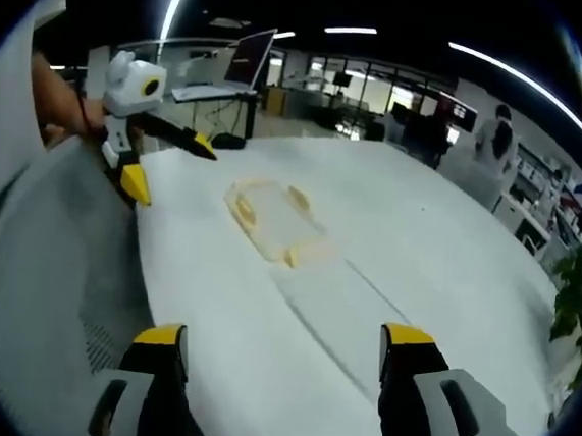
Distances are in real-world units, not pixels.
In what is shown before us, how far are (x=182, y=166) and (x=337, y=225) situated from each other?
1.167ft

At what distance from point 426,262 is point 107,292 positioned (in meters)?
0.478

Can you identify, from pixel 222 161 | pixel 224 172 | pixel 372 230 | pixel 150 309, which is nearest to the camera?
pixel 150 309

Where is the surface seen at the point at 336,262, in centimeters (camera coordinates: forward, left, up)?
(28.7, -6.3, -6.0)

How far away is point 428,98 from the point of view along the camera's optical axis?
323.4 cm

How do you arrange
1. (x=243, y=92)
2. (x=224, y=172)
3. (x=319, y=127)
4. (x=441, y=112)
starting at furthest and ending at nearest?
(x=319, y=127)
(x=441, y=112)
(x=243, y=92)
(x=224, y=172)

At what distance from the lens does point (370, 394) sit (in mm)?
146

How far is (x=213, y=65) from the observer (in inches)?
134.24

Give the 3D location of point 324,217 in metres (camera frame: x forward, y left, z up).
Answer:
(0.370, -0.058, 0.001)

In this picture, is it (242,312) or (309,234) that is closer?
(242,312)

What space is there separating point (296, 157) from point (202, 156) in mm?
346

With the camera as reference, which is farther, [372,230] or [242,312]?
[372,230]

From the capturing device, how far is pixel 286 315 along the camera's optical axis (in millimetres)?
210

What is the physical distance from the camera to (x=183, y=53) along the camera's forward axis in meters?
3.170

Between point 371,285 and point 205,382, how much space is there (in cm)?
22.8

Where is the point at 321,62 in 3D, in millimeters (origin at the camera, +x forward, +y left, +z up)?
(4189, -778, 3755)

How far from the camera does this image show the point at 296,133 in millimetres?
3372

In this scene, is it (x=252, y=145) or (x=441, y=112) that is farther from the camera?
(x=441, y=112)

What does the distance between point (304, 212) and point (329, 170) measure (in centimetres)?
23.4

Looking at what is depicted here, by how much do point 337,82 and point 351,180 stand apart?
4.536 m

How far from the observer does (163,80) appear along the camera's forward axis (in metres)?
0.197

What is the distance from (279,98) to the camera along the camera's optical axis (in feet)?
13.361

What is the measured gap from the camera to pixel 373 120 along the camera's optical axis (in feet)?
12.126
